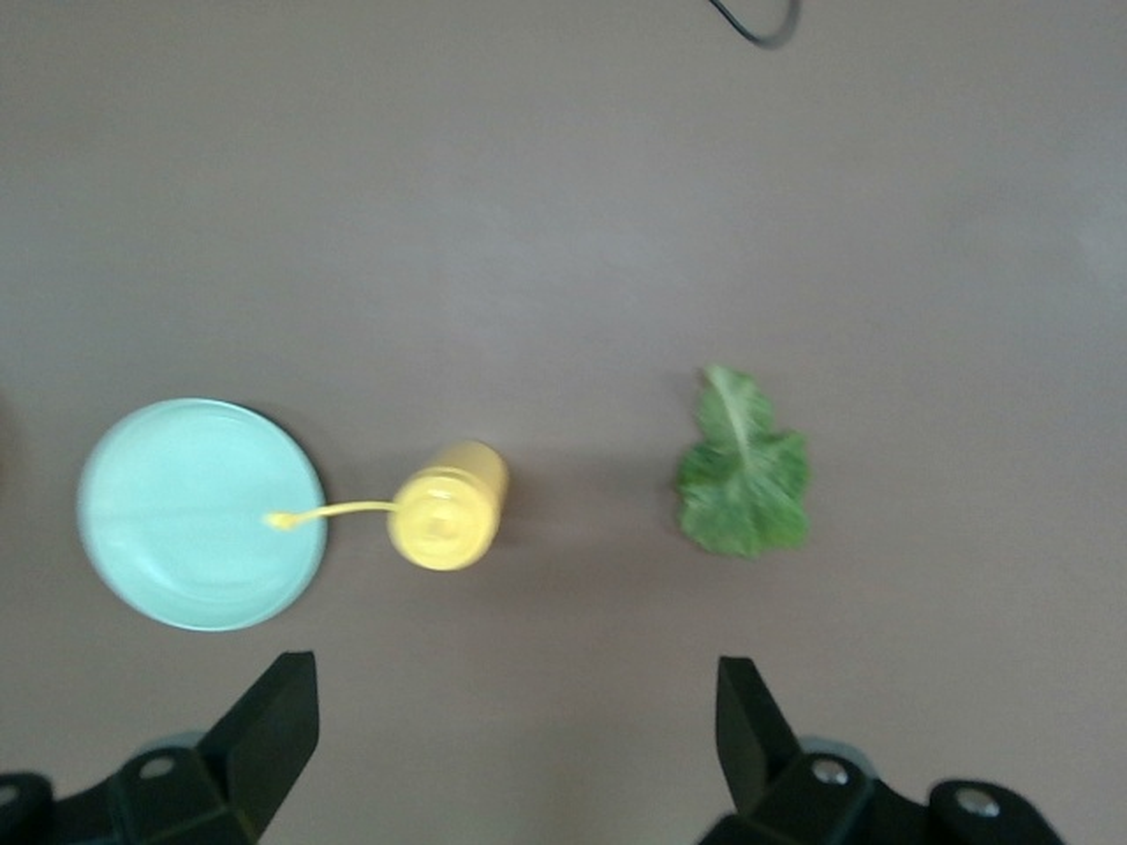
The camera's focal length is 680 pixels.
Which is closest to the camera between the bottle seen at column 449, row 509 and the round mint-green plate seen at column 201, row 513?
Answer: It's the bottle.
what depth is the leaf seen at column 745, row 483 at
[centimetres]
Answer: Around 57.7 centimetres.
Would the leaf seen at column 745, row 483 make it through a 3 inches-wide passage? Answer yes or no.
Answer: no
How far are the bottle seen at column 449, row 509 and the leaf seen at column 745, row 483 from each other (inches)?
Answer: They're about 10.8 inches apart.
